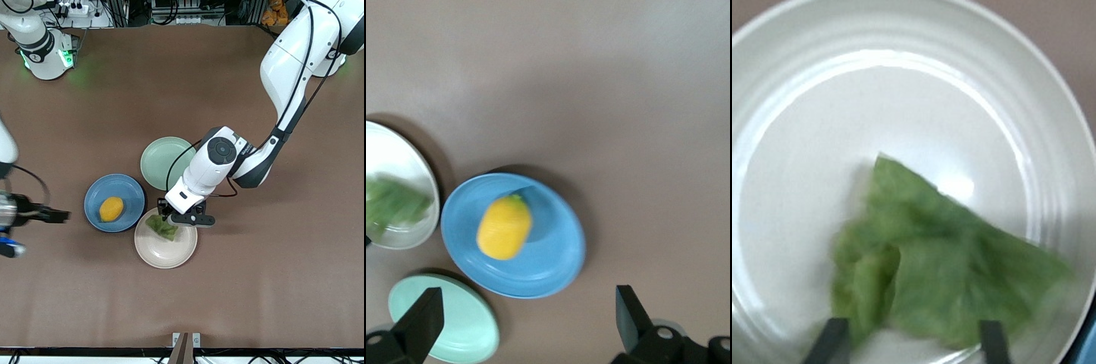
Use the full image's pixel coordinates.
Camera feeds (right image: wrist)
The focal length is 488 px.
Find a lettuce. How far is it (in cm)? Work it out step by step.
Position in the image: (940, 266)
Endpoints: (839, 232), (1017, 336)
Size in the image = √((1017 - 839)² + (336 - 232)²) = 206 px
Physical size ≈ 9.3 cm
Depth = focal length × physical size / size in the image = 488 × 9.3 / 206 = 22.0 cm
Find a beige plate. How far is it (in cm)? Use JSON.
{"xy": [791, 122], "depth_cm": 20.6}
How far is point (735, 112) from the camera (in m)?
0.192
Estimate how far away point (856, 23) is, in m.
0.212
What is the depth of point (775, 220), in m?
0.200
